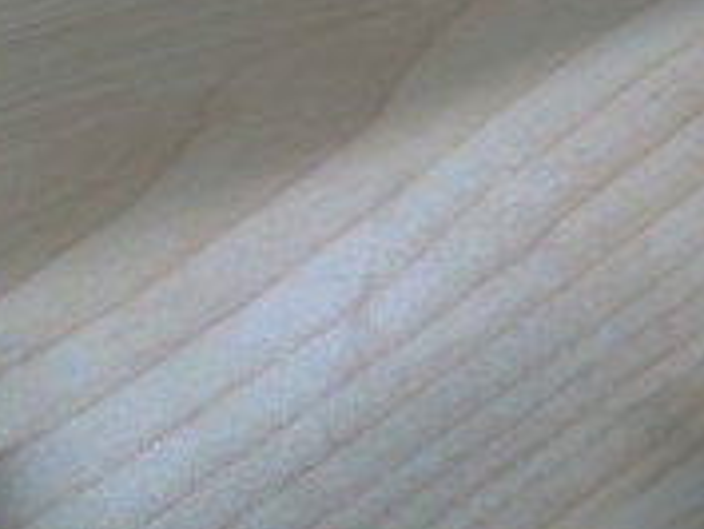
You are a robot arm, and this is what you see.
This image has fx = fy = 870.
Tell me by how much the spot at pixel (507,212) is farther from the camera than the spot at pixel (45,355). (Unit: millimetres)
By about 26mm.
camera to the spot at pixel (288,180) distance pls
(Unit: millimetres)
The camera is 161mm from the spot at pixel (288,180).
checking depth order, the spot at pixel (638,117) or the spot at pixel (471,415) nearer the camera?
The spot at pixel (471,415) is the nearer one.
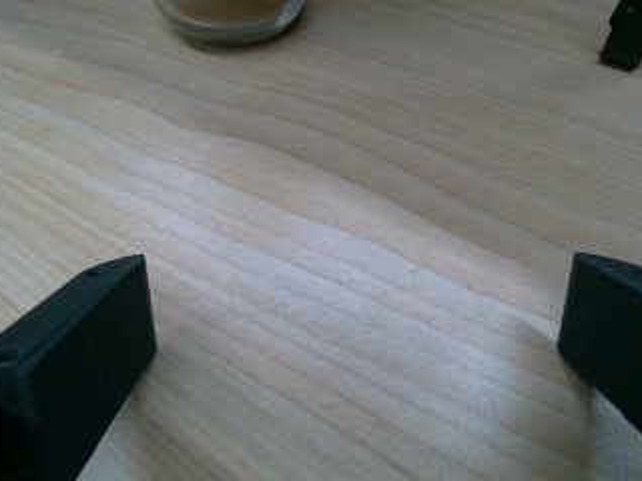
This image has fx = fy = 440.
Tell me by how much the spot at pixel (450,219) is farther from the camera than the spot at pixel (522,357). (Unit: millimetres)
By about 21mm.
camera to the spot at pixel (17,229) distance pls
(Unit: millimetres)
The camera is 106mm from the spot at pixel (17,229).
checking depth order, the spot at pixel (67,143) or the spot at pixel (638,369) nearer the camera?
The spot at pixel (638,369) is the nearer one.
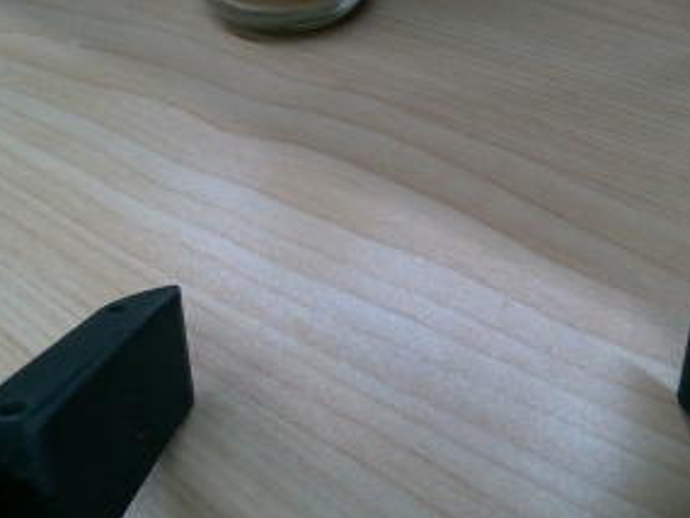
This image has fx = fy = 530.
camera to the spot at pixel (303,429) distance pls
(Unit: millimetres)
The camera is 88mm from the spot at pixel (303,429).
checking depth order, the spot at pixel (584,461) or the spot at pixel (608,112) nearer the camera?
The spot at pixel (584,461) is the nearer one.
